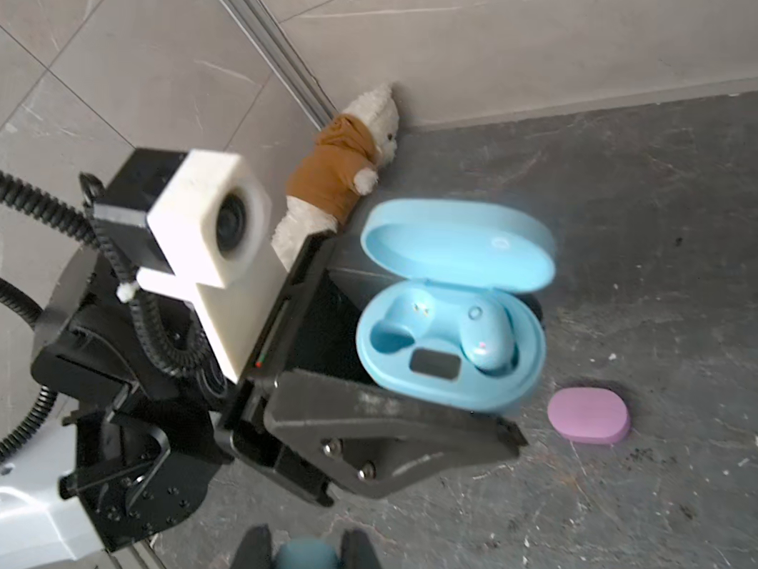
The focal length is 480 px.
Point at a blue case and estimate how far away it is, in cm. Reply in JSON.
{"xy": [468, 251], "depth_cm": 14.6}
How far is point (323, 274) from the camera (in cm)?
20.1
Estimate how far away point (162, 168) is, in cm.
15.6
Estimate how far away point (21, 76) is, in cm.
59.0
